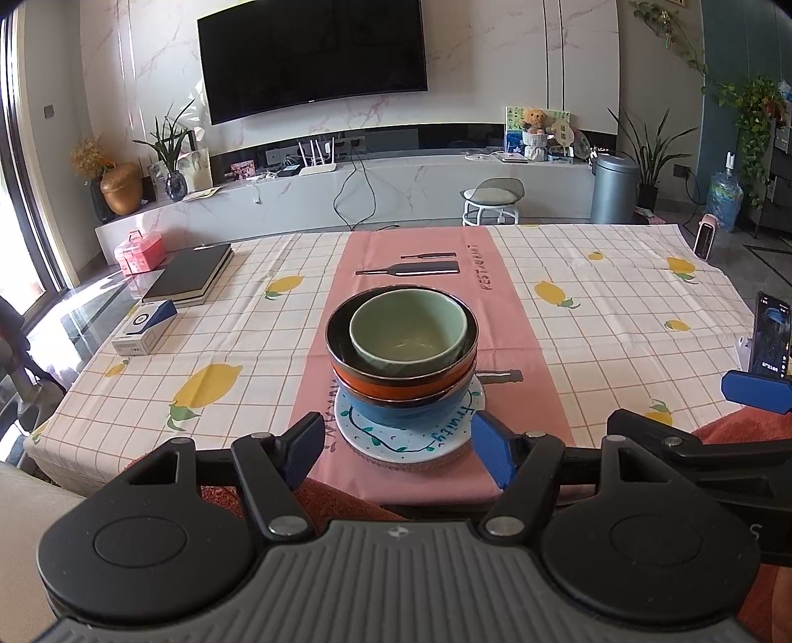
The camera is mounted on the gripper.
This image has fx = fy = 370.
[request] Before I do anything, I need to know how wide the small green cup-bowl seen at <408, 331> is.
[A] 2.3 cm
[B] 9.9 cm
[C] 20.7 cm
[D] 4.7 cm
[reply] B
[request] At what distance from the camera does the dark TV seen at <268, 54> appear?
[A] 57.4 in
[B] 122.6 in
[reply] A
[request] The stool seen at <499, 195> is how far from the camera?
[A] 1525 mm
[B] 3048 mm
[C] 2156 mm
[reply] A
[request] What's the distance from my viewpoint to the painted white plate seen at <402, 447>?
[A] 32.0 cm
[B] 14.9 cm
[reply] A
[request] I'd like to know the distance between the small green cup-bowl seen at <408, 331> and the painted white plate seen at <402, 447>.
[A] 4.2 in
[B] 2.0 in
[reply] A
